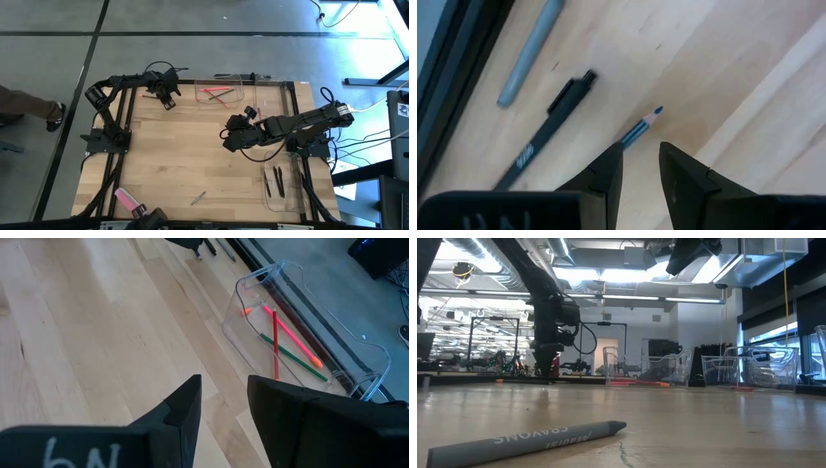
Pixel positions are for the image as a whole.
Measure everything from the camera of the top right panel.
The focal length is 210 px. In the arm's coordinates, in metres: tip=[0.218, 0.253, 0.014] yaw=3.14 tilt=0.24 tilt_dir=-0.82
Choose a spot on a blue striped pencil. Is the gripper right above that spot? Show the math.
Blue striped pencil: pixel (642, 125)
Where the gripper would land: (645, 141)
Error right in the picture ≈ -0.002 m
Error up in the picture ≈ 0.011 m
Picture right, in the arm's axes = (cos(yaw), sin(yaw)) = (cos(3.14), sin(3.14)) = (-1.000, 0.002)
Picture up, in the arm's axes = (-sin(yaw), cos(yaw)) = (-0.002, -1.000)
Move = error right * picture right + error up * picture up = -0.002 * (-1.000, 0.002) + 0.011 * (-0.002, -1.000) = (0.002, -0.011) m
Target = tip + move = (0.218, 0.253) + (0.002, -0.011) = (0.220, 0.242) m
Distance to move = sqrt(0.002^2 + (-0.011)^2) = 0.011 m
Lined up (within 0.02 m)? 0.011 < 0.02, so yes
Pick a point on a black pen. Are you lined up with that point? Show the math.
Black pen: pixel (548, 127)
Where the gripper would land: (645, 141)
Error right in the picture ≈ -0.063 m
Error up in the picture ≈ 0.008 m
Picture right, in the arm's axes = (cos(yaw), sin(yaw)) = (cos(3.14), sin(3.14)) = (-1.000, 0.002)
Picture up, in the arm's axes = (-sin(yaw), cos(yaw)) = (-0.002, -1.000)
Move = error right * picture right + error up * picture up = -0.063 * (-1.000, 0.002) + 0.008 * (-0.002, -1.000) = (0.063, -0.008) m
Target = tip + move = (0.218, 0.253) + (0.063, -0.008) = (0.281, 0.245) m
Distance to move = sqrt(0.063^2 + (-0.008)^2) = 0.064 m
Lined up (within 0.02 m)? 0.064 >= 0.02, so no
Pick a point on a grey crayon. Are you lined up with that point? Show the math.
Grey crayon: pixel (532, 51)
Where the gripper would land: (645, 141)
Error right in the picture ≈ -0.069 m
Error up in the picture ≈ 0.056 m
Picture right, in the arm's axes = (cos(yaw), sin(yaw)) = (cos(3.14), sin(3.14)) = (-1.000, 0.002)
Picture up, in the arm's axes = (-sin(yaw), cos(yaw)) = (-0.002, -1.000)
Move = error right * picture right + error up * picture up = -0.069 * (-1.000, 0.002) + 0.056 * (-0.002, -1.000) = (0.069, -0.056) m
Target = tip + move = (0.218, 0.253) + (0.069, -0.056) = (0.287, 0.197) m
Distance to move = sqrt(0.069^2 + (-0.056)^2) = 0.089 m
Lined up (within 0.02 m)? 0.089 >= 0.02, so no
